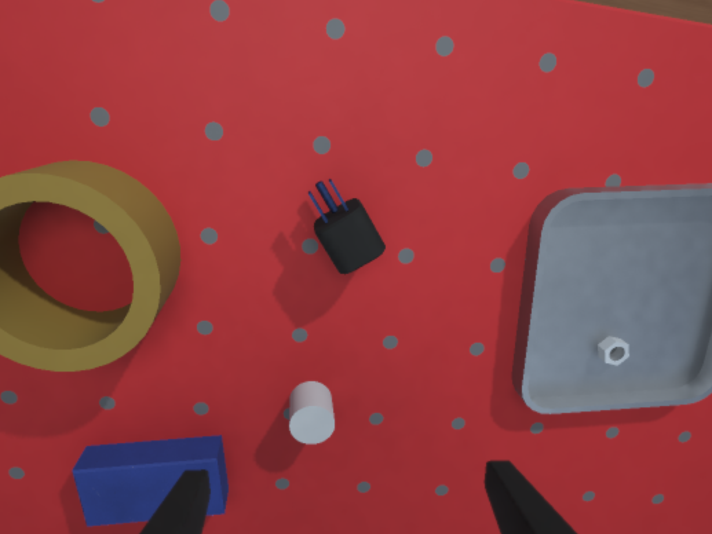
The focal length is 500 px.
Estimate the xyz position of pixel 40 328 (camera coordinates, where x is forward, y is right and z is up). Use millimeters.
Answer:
(257, -167, -33)

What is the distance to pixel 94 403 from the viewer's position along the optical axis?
0.31 meters

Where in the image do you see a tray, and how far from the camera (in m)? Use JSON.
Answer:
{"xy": [634, 293], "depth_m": 0.327}

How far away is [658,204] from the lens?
1.014ft

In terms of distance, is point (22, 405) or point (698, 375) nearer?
point (22, 405)

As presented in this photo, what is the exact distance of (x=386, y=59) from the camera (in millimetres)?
266

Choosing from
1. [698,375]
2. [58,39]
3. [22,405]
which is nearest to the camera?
[58,39]

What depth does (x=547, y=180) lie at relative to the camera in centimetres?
29.9

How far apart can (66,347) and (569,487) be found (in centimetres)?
35.9

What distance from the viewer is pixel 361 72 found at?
26.7cm

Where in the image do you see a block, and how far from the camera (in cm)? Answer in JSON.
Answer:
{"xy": [145, 476], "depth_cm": 30.2}

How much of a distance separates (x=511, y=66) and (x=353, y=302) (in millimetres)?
160

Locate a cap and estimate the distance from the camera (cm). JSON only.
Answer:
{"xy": [311, 413], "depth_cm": 29.9}

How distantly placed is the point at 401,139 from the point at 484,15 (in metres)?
0.07

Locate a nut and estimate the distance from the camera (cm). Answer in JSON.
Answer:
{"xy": [617, 354], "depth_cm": 33.7}

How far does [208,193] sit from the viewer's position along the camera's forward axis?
0.28 m

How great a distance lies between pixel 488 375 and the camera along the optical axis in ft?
1.11

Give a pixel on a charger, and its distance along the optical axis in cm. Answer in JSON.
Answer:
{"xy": [346, 231], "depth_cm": 26.0}

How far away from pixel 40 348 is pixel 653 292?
0.36 meters

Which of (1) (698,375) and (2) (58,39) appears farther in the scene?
(1) (698,375)

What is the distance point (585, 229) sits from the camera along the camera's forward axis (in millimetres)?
309

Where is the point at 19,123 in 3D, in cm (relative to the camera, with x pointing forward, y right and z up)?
(25.4, -17.5, 7.5)
